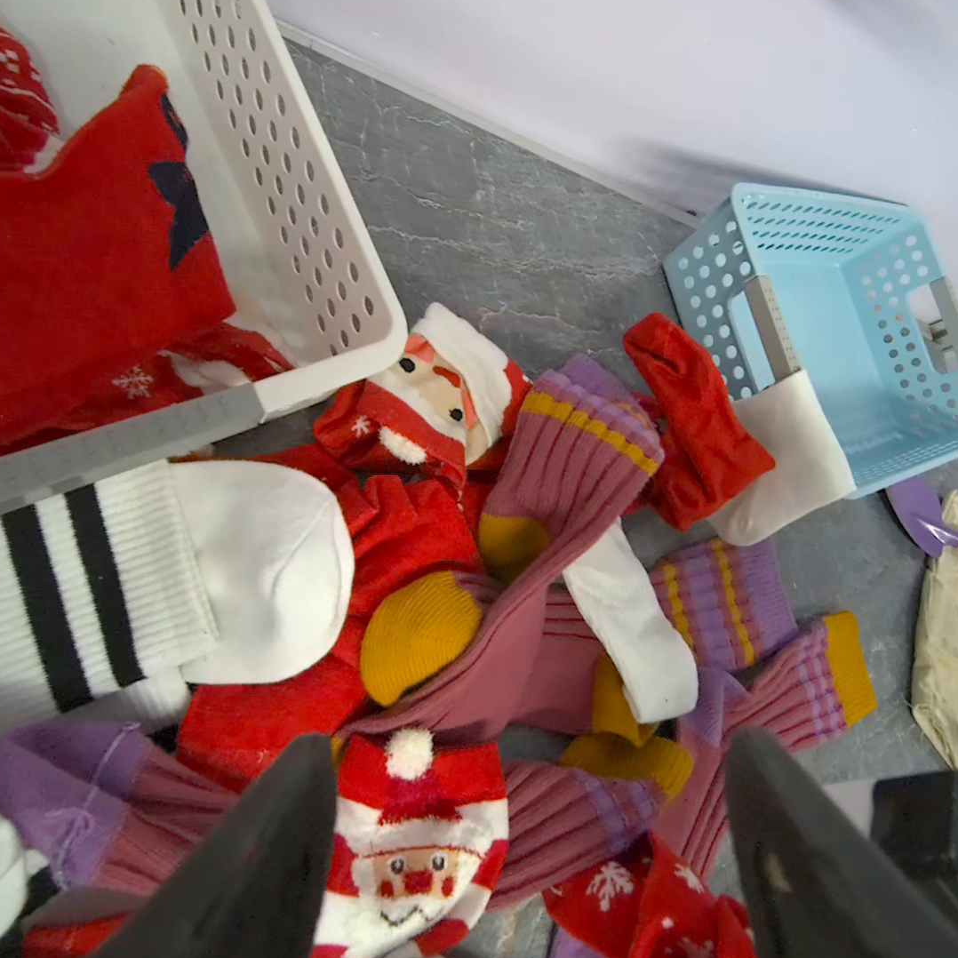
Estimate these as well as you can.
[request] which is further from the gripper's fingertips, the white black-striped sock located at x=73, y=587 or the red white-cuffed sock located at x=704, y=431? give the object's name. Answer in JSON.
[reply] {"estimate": "red white-cuffed sock"}
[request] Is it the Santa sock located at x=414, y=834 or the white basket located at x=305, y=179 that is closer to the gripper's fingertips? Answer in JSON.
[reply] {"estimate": "Santa sock"}
